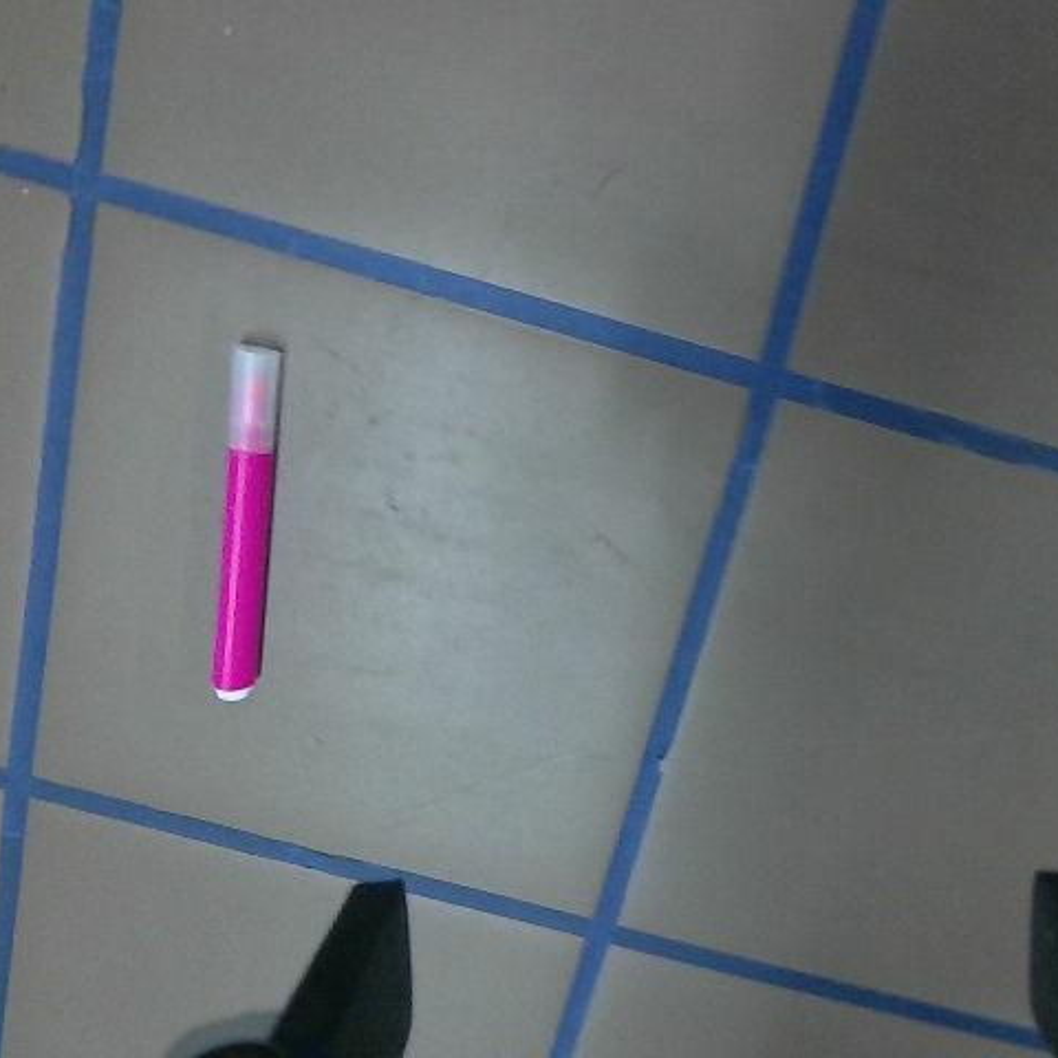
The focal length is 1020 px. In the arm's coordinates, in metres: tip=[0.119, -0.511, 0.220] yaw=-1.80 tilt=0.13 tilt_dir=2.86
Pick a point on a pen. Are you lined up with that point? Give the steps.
Pen: at (254, 362)
Where the gripper would land: (674, 537)
Error right in the picture ≈ -0.148 m
Error up in the picture ≈ 0.069 m
Picture right, in the arm's axes = (cos(yaw), sin(yaw)) = (cos(-1.80), sin(-1.80)) = (-0.227, -0.974)
Picture up, in the arm's axes = (-sin(yaw), cos(yaw)) = (0.974, -0.227)
Move = error right × picture right + error up × picture up = -0.148 × (-0.227, -0.974) + 0.069 × (0.974, -0.227) = (0.101, 0.128) m
Target = tip + move = (0.119, -0.511) + (0.101, 0.128) = (0.220, -0.383) m
Length of the move = √(0.101² + 0.128²) = 0.163 m
Lined up (within 0.02 m)? 0.163 ≥ 0.02, so no
